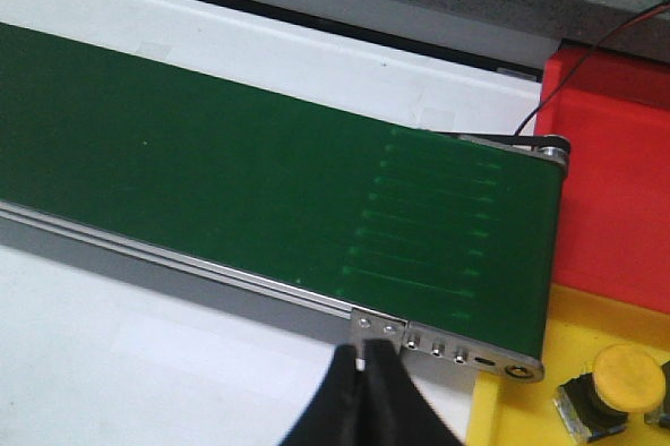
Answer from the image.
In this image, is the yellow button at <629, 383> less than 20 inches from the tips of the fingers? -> yes
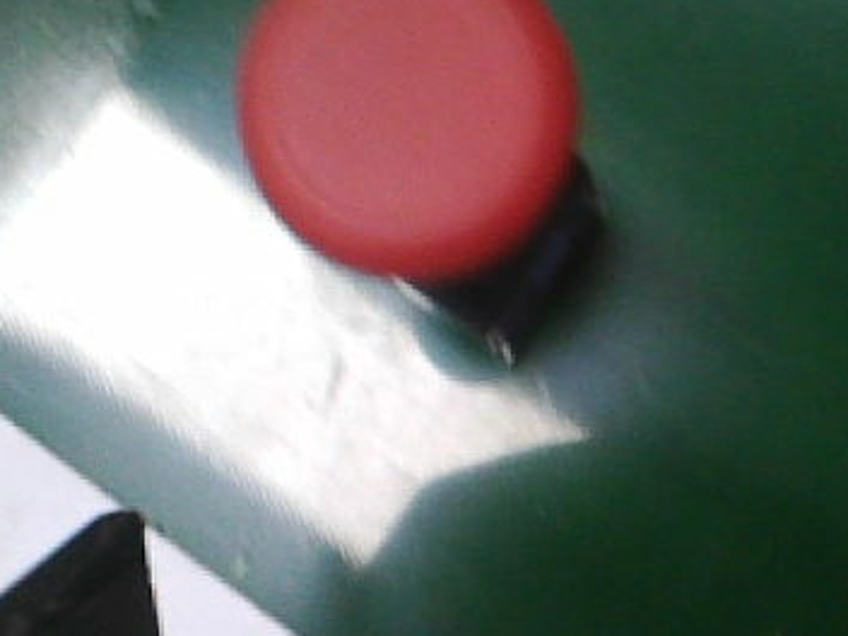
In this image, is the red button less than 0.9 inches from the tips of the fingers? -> no
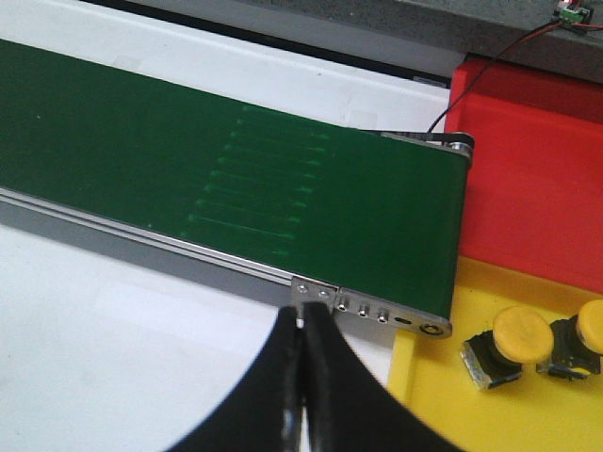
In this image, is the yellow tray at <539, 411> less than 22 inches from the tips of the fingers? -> yes
